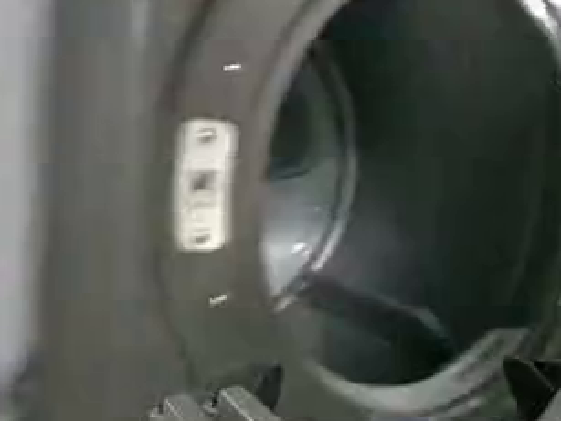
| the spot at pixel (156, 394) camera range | 0.39 m |
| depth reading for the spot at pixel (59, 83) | 0.36 m |
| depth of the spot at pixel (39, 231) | 0.37 m |
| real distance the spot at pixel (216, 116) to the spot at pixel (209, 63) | 0.03 m |
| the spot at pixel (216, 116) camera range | 0.39 m |
